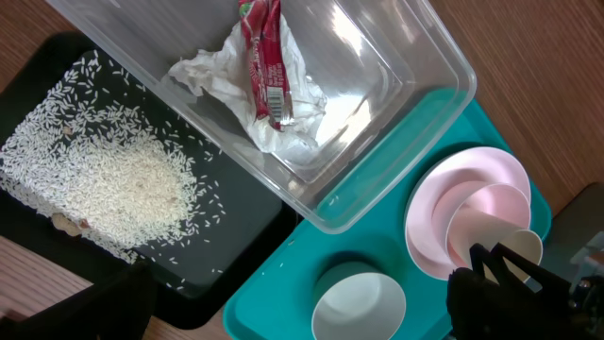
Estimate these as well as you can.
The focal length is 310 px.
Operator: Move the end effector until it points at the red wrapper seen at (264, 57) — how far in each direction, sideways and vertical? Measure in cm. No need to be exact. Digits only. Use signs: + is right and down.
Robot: [-3, -4]
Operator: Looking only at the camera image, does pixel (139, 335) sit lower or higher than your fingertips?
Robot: lower
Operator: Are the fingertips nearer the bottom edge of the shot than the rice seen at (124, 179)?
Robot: yes
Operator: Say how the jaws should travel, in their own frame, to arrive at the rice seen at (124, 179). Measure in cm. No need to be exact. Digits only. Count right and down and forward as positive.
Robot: [-18, 7, 20]
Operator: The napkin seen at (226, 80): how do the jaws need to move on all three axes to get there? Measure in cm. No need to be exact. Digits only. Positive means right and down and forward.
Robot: [-6, -3, 19]
